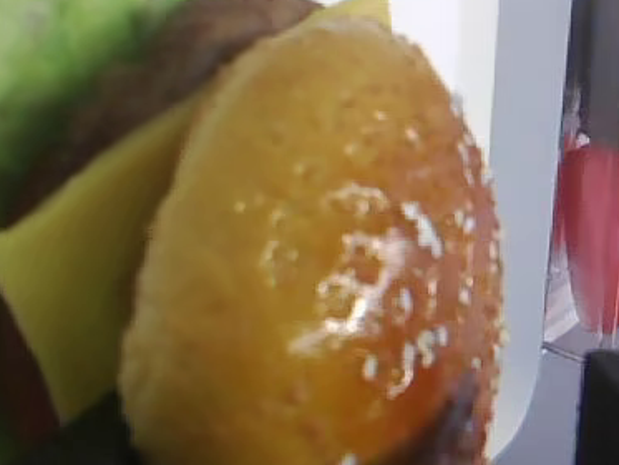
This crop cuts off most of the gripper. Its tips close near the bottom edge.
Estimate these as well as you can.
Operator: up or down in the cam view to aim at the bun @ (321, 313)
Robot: It's up.
